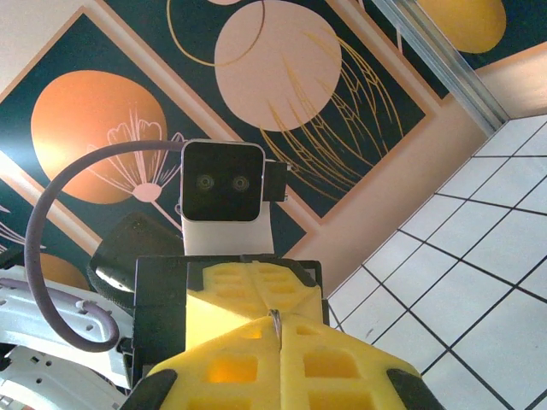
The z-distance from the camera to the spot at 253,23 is 25.8 inches.
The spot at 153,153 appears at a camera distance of 26.7 inches.
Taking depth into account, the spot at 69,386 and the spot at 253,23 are 25.8 inches apart.
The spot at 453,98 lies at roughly 27.4 inches from the camera.
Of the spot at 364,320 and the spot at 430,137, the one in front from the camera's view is the spot at 364,320.
